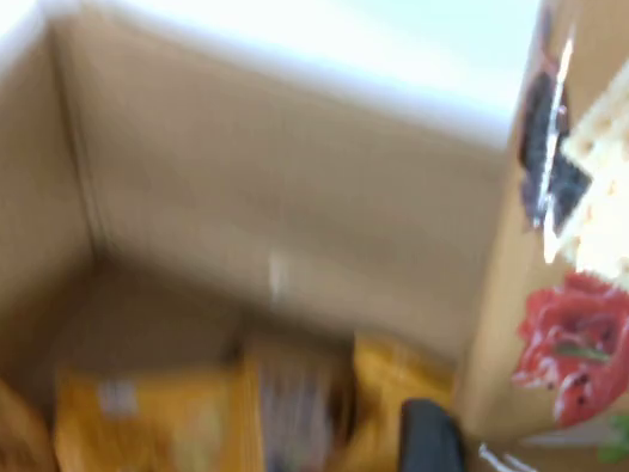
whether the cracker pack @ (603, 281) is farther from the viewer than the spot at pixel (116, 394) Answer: No
